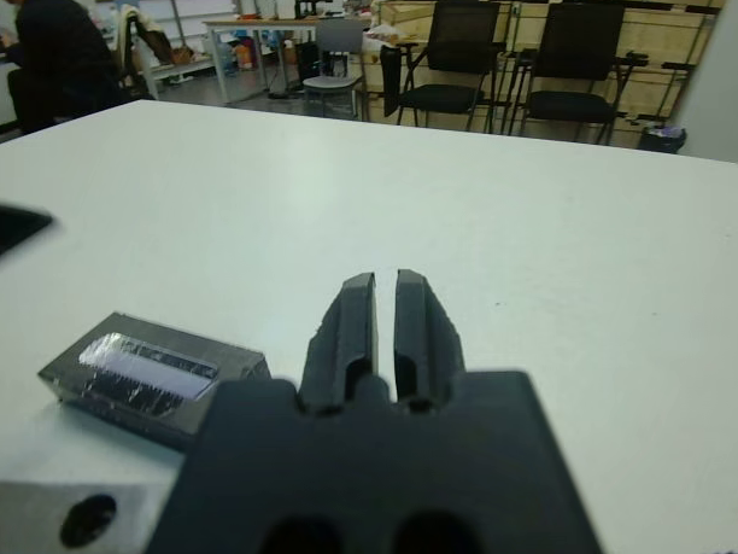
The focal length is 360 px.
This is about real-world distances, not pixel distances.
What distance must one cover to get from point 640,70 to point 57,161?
3215mm

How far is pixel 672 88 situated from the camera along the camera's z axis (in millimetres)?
2387

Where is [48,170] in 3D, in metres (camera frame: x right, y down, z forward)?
(-0.460, -0.152, 0.530)

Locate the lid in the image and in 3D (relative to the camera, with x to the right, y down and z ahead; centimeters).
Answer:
(150, 368), at (-12.5, 5.3, 20.7)

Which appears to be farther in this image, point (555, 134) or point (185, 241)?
point (555, 134)

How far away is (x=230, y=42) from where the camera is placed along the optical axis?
480.5cm

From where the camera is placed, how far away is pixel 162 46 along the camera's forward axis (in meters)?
2.535

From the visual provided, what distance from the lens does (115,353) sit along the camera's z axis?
0.712 ft

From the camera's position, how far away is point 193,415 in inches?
7.09

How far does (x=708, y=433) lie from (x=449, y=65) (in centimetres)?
300.2

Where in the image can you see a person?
(53, 51)

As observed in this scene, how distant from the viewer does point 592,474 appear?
16.8 cm

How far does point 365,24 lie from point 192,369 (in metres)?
3.345

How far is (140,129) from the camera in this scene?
675 millimetres

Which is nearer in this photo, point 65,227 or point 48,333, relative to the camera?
point 48,333

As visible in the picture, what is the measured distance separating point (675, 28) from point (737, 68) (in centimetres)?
45.7

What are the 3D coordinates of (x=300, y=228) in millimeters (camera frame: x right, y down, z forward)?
(-70, -50, 376)

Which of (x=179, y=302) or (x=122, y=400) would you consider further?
(x=179, y=302)

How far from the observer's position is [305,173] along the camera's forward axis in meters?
0.493
